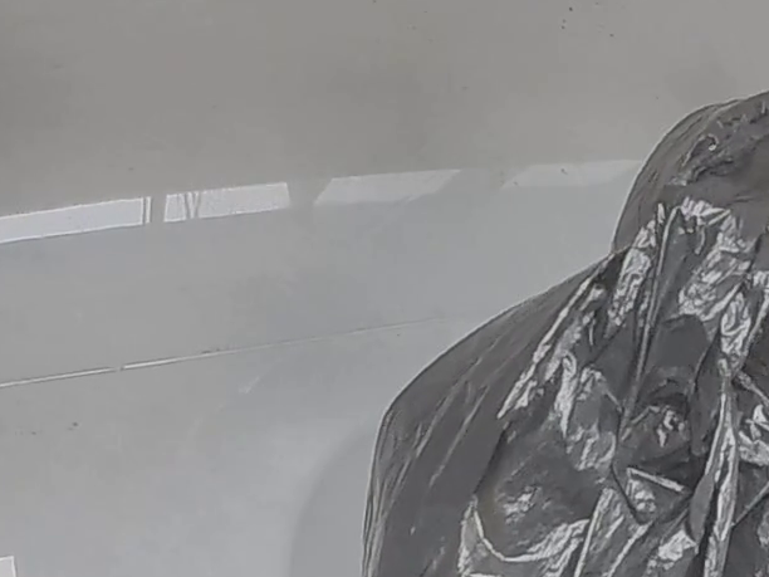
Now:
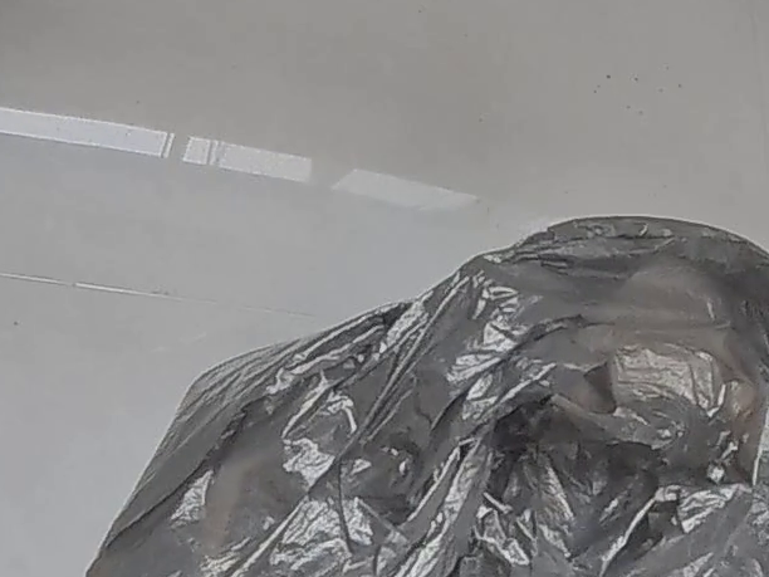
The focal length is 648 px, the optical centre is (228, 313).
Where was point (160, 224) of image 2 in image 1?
[184, 283]
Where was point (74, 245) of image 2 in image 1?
[106, 328]
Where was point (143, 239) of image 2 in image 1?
[173, 302]
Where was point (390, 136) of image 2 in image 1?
[379, 131]
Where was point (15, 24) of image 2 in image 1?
out of view
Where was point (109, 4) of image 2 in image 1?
[70, 82]
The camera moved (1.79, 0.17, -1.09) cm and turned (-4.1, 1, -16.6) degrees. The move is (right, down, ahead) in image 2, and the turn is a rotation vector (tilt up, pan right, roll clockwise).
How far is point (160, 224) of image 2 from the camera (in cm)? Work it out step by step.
Match in image 1: (184, 283)
Lens distortion: small
With the camera's turn undone = (184, 283) rotated by (4.1, -1, 16.6) degrees = (190, 224)
Disparity in x = 190 - 160 = 30 px
Pixels from centre = 190 - 228 = -38 px
Depth = (focal length * move right - pixels from centre * move ahead) / disparity = (648 * 1.79 - (-38) * (-1.09)) / 30 = (1159.92 - 41.42) / 30 = 1118.5 / 30 = 37.3 cm
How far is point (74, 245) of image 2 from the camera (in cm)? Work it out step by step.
Match in image 1: (106, 328)
Lens distortion: small
With the camera's turn undone = (106, 328) rotated by (4.1, -1, 16.6) degrees = (102, 245)
Disparity in x = 102 - 74 = 28 px
Pixels from centre = 102 - 228 = -126 px
Depth = (focal length * move right - pixels from centre * move ahead) / disparity = (648 * 1.79 - (-126) * (-1.09)) / 28 = (1159.92 - 137.34) / 28 = 1022.58 / 28 = 36.5 cm
